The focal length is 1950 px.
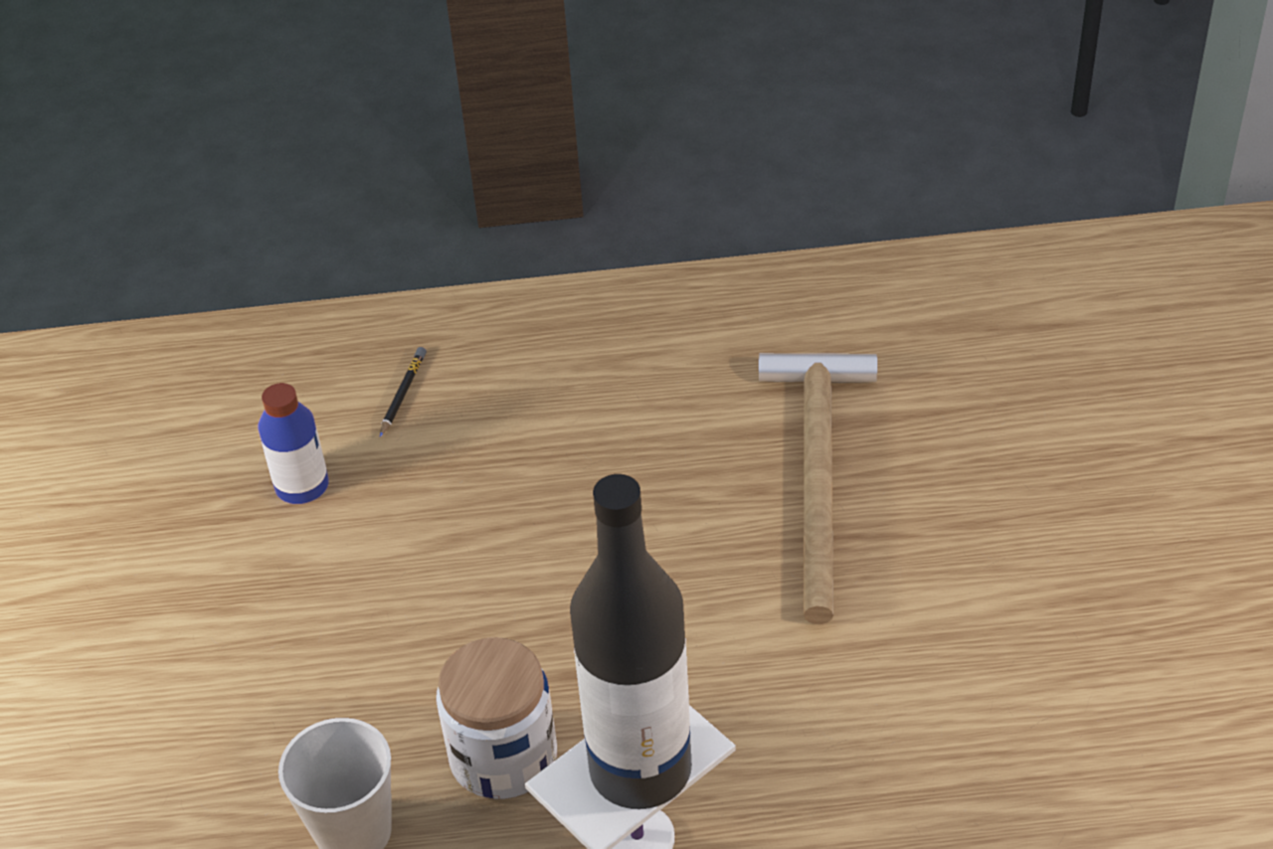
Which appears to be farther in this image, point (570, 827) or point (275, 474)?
point (275, 474)

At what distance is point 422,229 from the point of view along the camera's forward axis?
10.624ft

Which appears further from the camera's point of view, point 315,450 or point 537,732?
point 315,450

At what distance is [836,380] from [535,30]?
1.30m

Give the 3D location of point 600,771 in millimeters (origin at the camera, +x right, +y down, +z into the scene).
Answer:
(-26, 248, 1395)

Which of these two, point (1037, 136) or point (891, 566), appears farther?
point (1037, 136)

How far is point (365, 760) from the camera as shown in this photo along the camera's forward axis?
1.51 metres

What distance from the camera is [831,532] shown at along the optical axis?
1.70m

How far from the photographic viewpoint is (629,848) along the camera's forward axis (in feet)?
4.91

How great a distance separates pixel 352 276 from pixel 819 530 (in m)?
1.64

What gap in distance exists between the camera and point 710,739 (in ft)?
4.75

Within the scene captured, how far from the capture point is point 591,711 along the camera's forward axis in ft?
4.41

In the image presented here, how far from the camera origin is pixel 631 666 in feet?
4.22

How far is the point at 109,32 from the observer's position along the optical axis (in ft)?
12.09

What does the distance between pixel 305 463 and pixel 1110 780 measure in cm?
73.9

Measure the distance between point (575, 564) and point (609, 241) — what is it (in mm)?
1546

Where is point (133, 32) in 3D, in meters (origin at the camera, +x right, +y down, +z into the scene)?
(-0.947, -0.739, 3.680)
